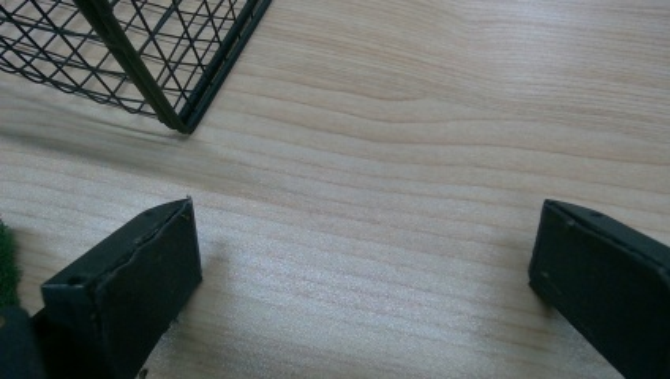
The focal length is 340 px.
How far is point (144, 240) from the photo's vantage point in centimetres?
6.3

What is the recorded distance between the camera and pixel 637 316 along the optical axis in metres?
0.060

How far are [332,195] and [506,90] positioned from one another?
76mm

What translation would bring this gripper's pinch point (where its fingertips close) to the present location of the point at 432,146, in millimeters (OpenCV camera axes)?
(24, -21, 2)

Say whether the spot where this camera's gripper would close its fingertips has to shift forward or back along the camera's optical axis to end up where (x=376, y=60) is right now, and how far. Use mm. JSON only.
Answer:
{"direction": "forward", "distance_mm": 20}

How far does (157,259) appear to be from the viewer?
0.214 ft

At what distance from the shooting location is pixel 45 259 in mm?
98

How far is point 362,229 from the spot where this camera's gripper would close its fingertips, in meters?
0.012

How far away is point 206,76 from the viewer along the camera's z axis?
0.125m

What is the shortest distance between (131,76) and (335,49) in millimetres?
75

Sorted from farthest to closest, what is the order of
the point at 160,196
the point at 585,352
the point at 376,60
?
the point at 376,60 > the point at 160,196 > the point at 585,352

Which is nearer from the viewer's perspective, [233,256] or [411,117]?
[233,256]

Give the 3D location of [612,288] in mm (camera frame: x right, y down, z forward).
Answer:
(52, 19, 64)

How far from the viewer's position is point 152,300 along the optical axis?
64 millimetres

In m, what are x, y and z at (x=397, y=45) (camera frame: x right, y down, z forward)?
(0.025, -0.057, 0.136)

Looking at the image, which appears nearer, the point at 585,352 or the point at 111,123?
the point at 585,352

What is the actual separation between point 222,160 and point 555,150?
0.111 m

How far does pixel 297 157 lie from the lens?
4.46 inches

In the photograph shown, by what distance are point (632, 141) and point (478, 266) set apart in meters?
0.074

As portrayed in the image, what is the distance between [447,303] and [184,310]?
2.80 inches

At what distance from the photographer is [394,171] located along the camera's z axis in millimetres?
111

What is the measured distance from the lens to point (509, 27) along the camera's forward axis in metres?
0.141

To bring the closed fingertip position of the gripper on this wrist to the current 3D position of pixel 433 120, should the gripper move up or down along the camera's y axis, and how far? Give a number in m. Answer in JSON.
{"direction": "up", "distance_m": 0.030}

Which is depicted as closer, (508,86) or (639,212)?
(639,212)

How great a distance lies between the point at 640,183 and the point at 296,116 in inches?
4.50

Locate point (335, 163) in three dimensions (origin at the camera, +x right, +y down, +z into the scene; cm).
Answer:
(0.0, -0.8, 11.2)

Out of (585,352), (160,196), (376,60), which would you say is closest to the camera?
(585,352)
